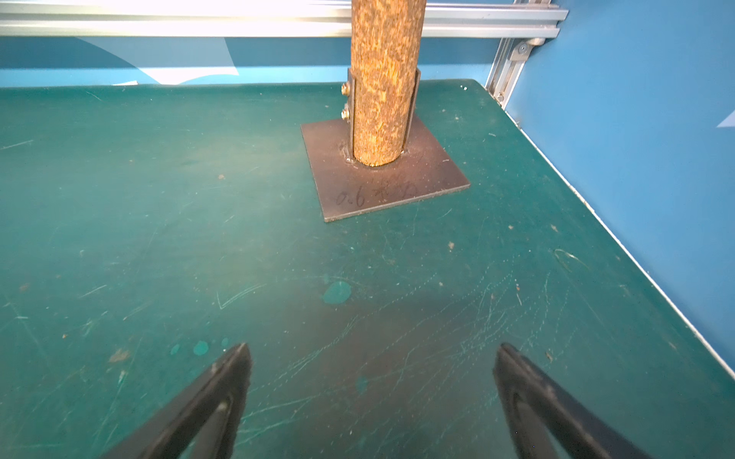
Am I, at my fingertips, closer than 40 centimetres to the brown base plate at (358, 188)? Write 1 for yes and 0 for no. 1
